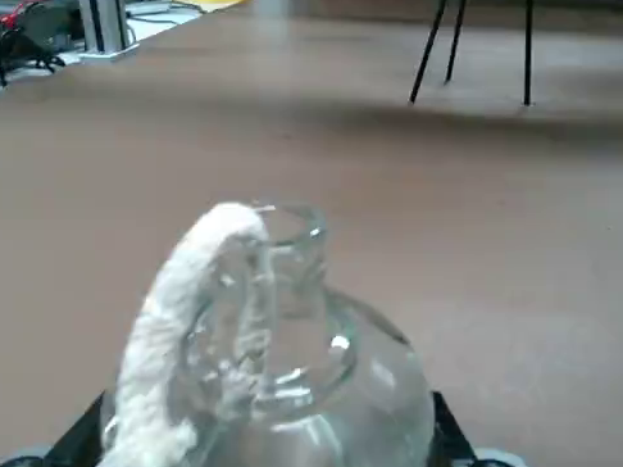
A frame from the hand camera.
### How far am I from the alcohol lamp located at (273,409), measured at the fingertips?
4.9 cm.

